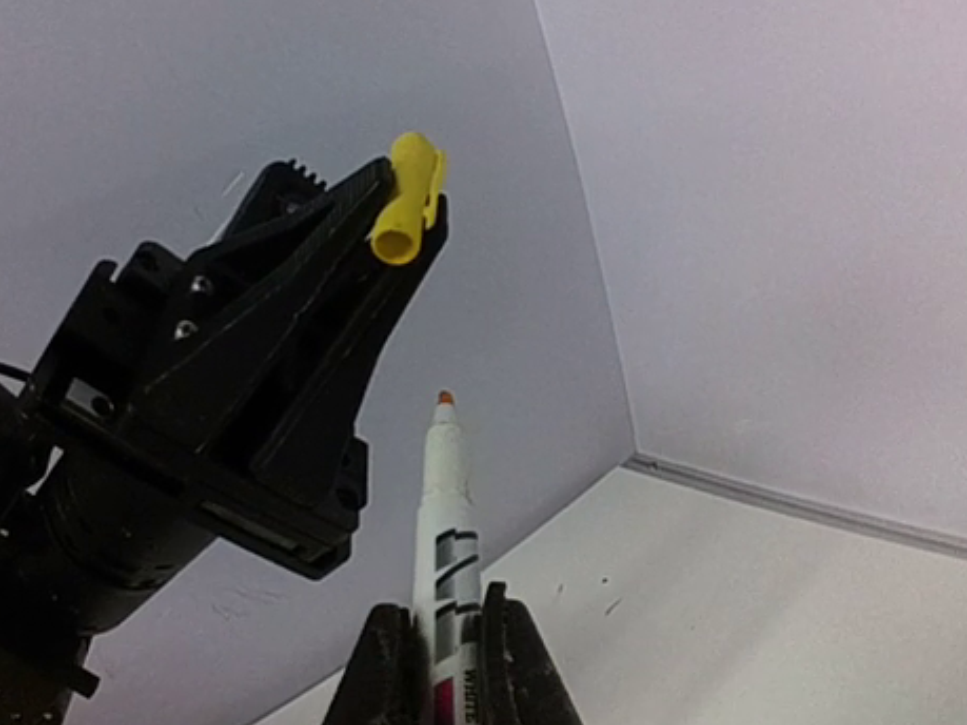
Q1. What lateral offset separates the white barrel seen at (x=445, y=546) from the gripper's fingertips? Answer in millimetres. No need to be exact. Reply in plain English.
A1. It comes to 2 millimeters left.

Q2. How far is the white barrel seen at (x=445, y=546) in front of your fingers, counting only the direction they point? Answer in millimetres. No need to be exact. Reply in plain English.
A2. Around 12 millimeters forward.

